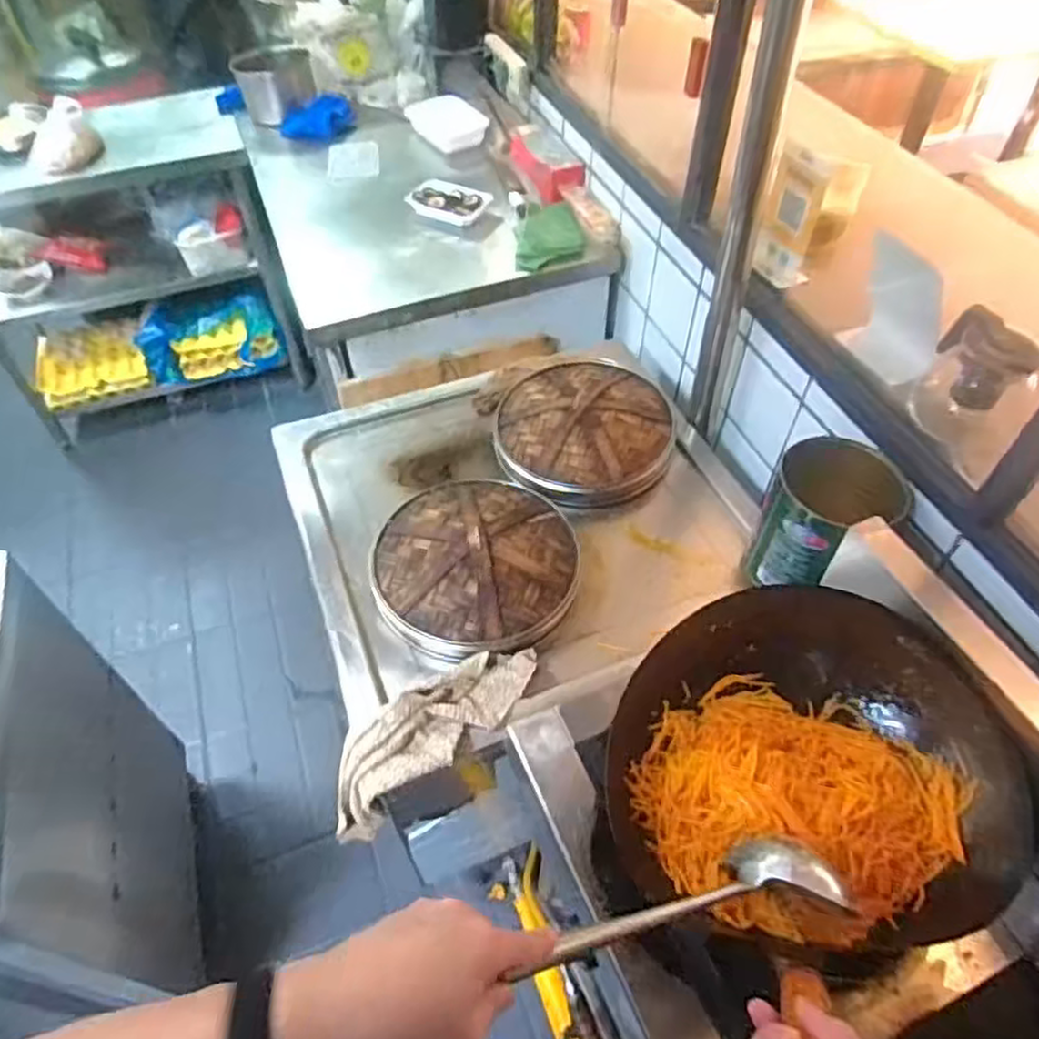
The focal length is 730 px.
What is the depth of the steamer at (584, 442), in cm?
114.0
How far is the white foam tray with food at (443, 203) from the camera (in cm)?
147.2
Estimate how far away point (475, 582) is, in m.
0.951
